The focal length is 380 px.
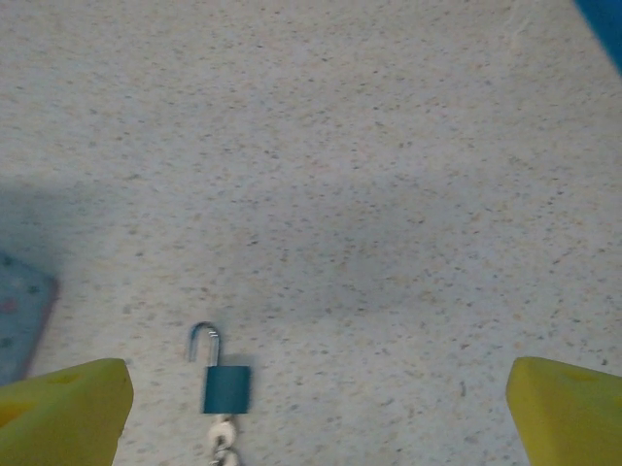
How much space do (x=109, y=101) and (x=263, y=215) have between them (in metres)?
0.164

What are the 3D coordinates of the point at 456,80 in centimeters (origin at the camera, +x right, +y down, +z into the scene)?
(11.9, -13.0, 31.2)

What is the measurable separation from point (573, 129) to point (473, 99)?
0.079 m

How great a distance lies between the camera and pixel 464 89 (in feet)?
1.010

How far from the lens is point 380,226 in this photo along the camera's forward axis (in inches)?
10.05

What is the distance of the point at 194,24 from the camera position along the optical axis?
0.338 m

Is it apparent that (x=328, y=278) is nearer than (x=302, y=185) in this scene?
Yes

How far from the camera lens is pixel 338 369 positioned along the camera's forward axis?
217 mm

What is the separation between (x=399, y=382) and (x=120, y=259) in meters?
0.188

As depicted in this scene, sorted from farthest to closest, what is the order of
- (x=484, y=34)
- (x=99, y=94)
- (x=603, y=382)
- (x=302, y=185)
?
(x=484, y=34) > (x=99, y=94) > (x=302, y=185) > (x=603, y=382)

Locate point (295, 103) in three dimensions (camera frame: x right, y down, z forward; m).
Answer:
(-0.013, -0.106, 0.300)

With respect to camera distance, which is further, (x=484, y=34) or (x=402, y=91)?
(x=484, y=34)

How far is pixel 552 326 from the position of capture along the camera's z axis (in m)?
0.228

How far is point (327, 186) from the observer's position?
268mm

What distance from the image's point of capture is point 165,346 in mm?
222

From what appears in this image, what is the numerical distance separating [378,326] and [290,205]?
0.325ft

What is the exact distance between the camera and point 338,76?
31.3cm
